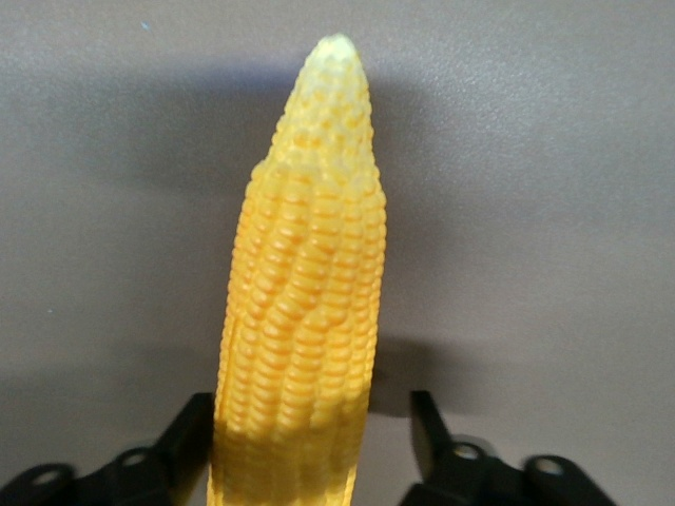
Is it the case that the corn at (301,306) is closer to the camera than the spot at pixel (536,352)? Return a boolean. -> True
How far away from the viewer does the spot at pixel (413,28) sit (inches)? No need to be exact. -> 5 in
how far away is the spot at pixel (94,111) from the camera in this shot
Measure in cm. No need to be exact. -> 13 cm
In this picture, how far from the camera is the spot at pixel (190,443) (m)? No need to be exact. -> 0.13 m
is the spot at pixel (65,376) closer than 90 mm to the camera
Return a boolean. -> False
